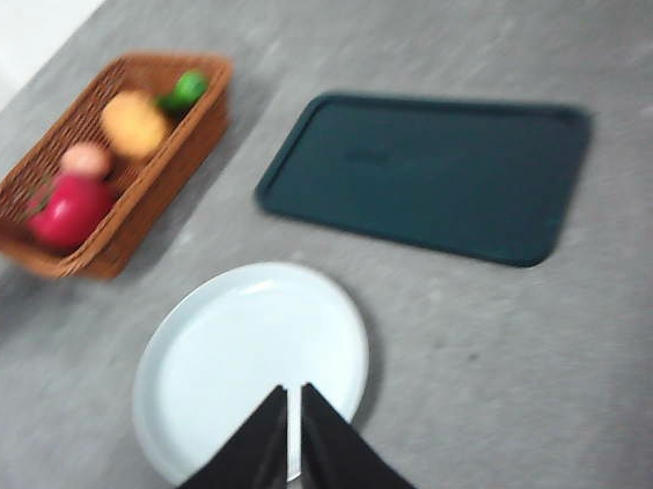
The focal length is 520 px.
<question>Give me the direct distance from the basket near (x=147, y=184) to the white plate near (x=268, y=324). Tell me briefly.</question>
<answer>About 17.8 centimeters.</answer>
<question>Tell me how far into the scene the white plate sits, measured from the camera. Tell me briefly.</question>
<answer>Estimated at 42.3 centimeters.</answer>
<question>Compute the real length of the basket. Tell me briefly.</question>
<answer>I make the basket about 28.6 centimeters.</answer>
